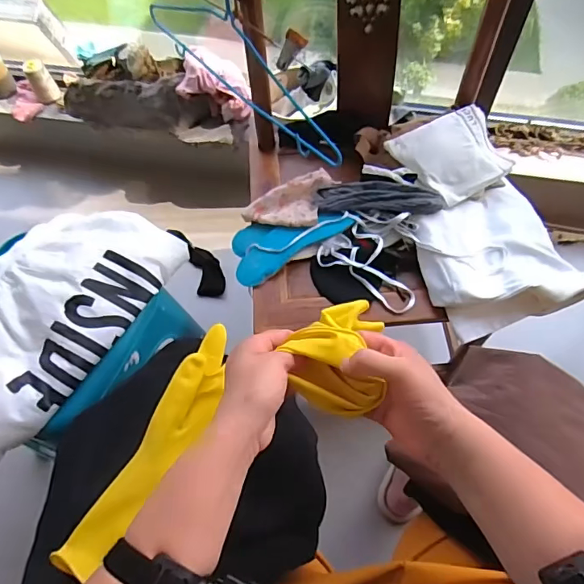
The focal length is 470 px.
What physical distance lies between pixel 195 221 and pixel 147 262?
622 millimetres

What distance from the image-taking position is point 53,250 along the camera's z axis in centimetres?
69.3

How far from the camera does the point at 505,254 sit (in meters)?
0.74

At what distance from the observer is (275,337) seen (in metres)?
0.46

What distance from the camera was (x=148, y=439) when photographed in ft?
1.60

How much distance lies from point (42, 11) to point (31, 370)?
1.27 m

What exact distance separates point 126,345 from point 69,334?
0.08m

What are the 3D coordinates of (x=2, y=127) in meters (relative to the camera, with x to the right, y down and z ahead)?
(-0.851, -0.482, 1.386)

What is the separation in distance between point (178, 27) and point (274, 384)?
1225 mm

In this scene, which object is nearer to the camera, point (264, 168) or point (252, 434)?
point (252, 434)

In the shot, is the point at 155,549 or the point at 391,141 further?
the point at 391,141

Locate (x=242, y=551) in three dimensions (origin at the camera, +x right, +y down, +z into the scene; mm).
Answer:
(-47, 247, 443)

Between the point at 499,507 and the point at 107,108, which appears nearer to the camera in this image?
the point at 499,507

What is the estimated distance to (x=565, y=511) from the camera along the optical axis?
0.32 m

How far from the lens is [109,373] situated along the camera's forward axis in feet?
2.17

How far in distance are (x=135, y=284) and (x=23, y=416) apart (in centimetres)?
22.5

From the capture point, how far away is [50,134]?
133.5 cm

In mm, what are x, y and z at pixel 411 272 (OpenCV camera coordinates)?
(197, -32, 771)

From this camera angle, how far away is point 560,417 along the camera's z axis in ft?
1.65

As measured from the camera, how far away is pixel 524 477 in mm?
340

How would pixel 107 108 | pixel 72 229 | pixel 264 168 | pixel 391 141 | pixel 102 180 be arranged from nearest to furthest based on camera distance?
pixel 72 229, pixel 391 141, pixel 264 168, pixel 107 108, pixel 102 180

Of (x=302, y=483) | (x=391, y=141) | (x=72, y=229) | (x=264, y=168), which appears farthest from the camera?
(x=264, y=168)

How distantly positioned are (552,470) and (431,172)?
1.634 ft
